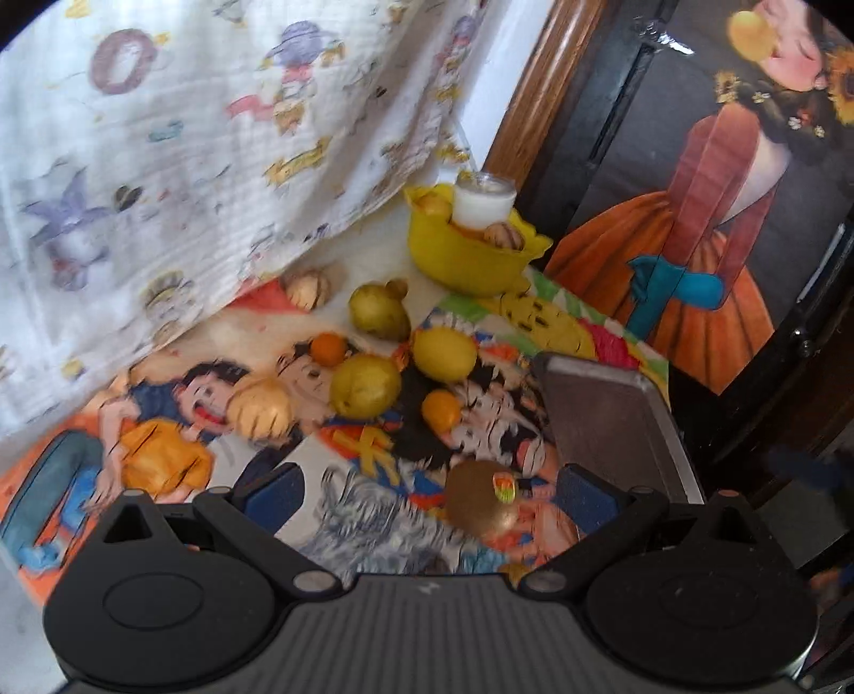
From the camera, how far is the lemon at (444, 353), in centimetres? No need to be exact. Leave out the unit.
38
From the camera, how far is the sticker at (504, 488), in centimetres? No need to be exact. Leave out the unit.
27
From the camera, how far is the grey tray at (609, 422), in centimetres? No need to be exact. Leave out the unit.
44
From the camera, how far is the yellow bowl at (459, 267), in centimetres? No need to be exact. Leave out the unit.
50
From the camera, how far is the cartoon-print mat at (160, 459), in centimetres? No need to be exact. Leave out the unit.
23
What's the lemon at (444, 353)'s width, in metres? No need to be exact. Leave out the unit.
0.06
